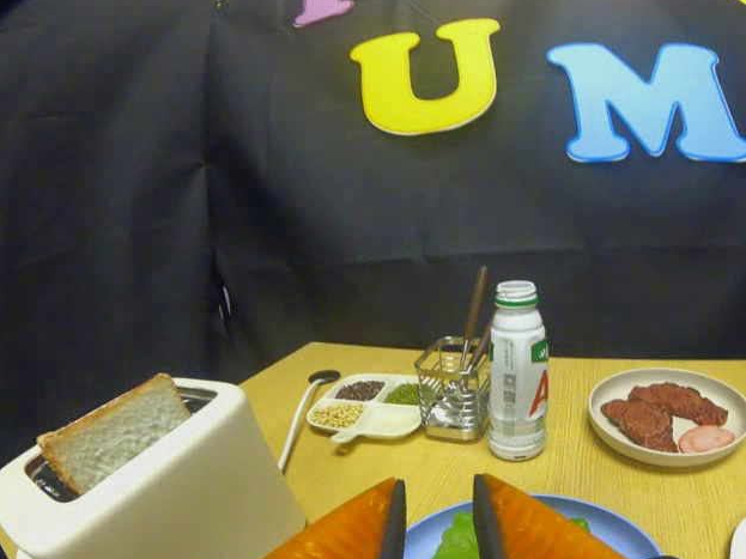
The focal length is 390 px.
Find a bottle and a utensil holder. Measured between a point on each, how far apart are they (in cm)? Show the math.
Bottle: pixel (516, 370), depth ≈ 34.8 cm
Utensil holder: pixel (453, 388), depth ≈ 43.5 cm
Difference across the image ≈ 6.3 cm
Depth difference = 43.5 - 34.8 = 8.7 cm
Distance = sqrt(difference across the image^2 + depth difference^2) = sqrt(6.3^2 + 8.7^2) = 10.7 cm
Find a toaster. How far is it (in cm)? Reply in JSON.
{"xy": [157, 504], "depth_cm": 14.1}
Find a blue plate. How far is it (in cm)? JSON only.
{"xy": [612, 534], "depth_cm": 23.6}
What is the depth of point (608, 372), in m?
0.572
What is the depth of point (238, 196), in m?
0.805
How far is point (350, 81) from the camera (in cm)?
66.4
